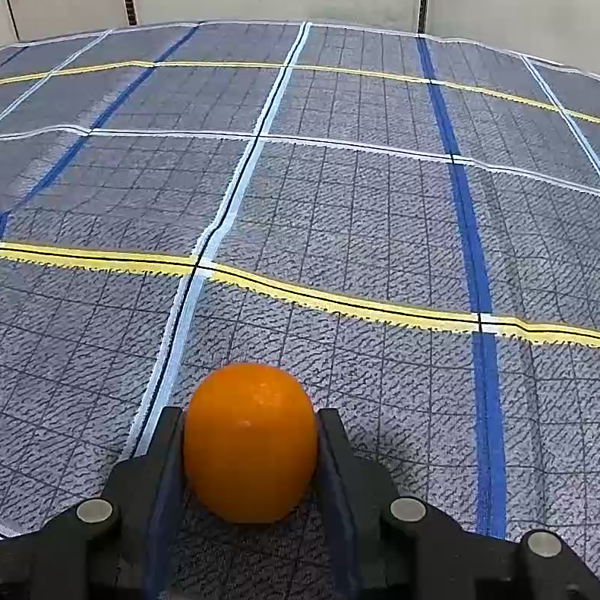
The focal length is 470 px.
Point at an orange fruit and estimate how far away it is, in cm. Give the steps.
Position in the image: (248, 422)
Opposite edges: (182, 442), (317, 442)
Span in pixels = 317 - 182 = 135 px
Physical span ≈ 3.0 cm
Depth = focal length · physical span / span in pixels = 470 · 3.0 / 135 = 10.4 cm
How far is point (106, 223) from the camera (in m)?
0.20
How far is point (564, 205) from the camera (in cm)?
18.9
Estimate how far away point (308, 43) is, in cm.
33.6
